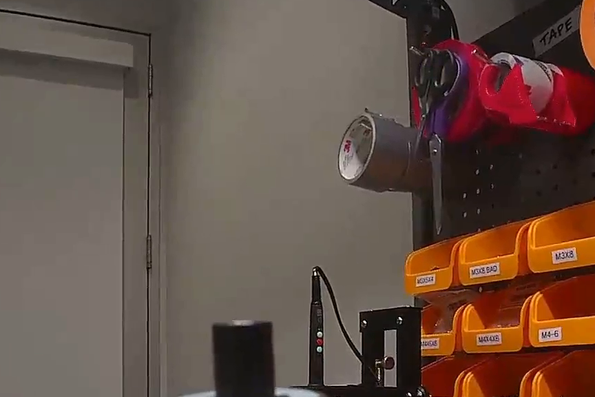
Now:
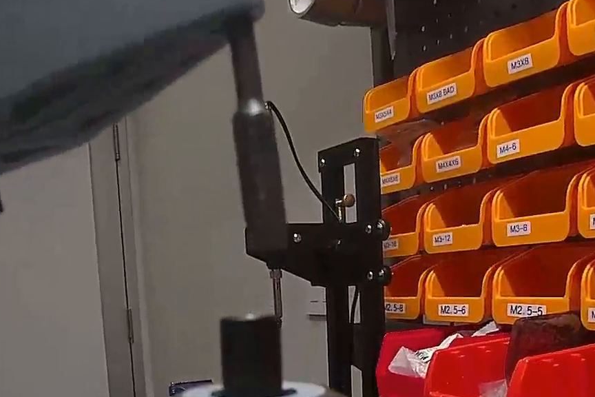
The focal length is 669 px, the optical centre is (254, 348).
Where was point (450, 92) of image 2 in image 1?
[492, 271]
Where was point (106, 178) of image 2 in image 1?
[136, 290]
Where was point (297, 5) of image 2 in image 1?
[346, 171]
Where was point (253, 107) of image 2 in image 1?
moved
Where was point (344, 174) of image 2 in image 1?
[385, 337]
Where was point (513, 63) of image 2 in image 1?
[557, 254]
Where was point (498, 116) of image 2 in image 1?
[540, 300]
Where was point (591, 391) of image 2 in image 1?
out of view
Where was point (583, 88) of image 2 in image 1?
out of view
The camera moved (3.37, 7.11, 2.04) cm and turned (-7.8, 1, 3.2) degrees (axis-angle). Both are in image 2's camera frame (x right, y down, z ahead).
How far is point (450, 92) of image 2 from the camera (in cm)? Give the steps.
Match in image 1: (492, 271)
Lens distortion: too large to triangulate
Depth ≈ 66.8 cm
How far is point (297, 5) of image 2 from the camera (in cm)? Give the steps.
Match in image 1: (346, 171)
Lens distortion: too large to triangulate
Depth ≈ 77.2 cm
